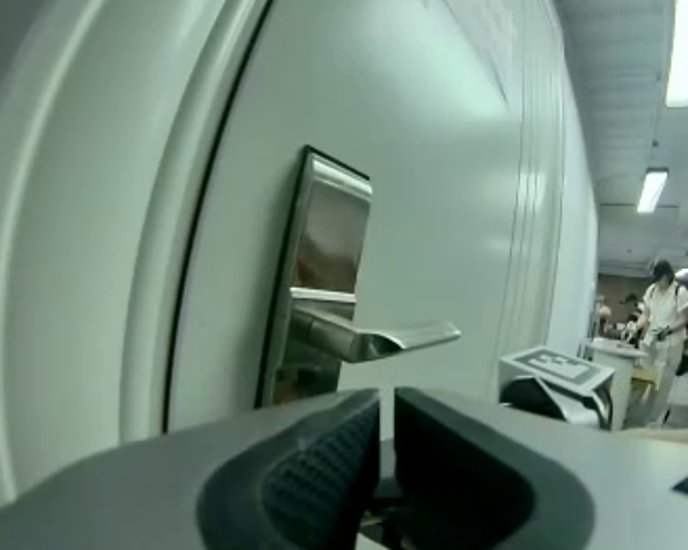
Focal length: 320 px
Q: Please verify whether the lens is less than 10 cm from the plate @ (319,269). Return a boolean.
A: False
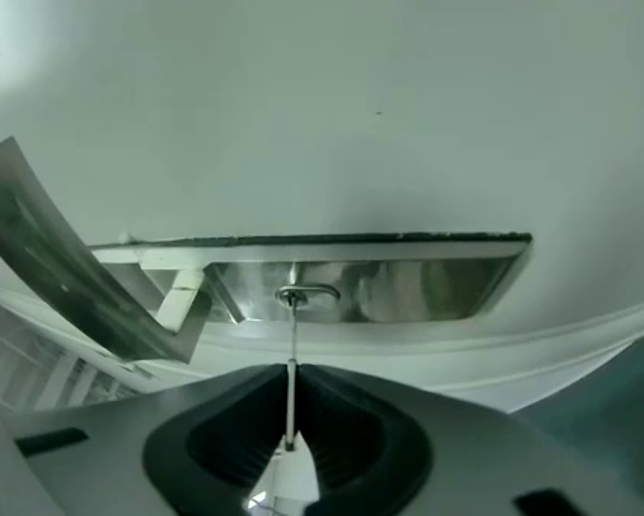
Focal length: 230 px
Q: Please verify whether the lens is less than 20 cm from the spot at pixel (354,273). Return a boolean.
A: True
